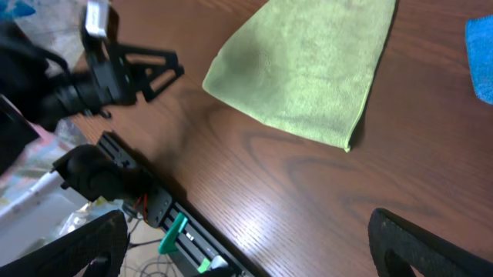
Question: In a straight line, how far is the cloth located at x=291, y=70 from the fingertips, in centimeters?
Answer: Right now, the cloth located at x=291, y=70 is 38.5 centimeters from the gripper tips.

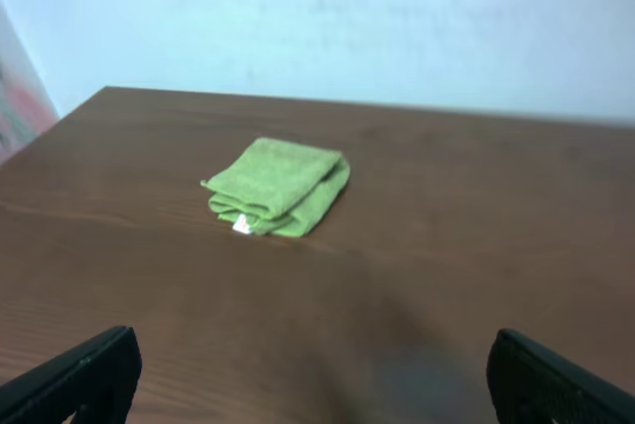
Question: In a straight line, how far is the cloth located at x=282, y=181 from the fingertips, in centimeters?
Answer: Right now, the cloth located at x=282, y=181 is 36.7 centimeters from the gripper tips.

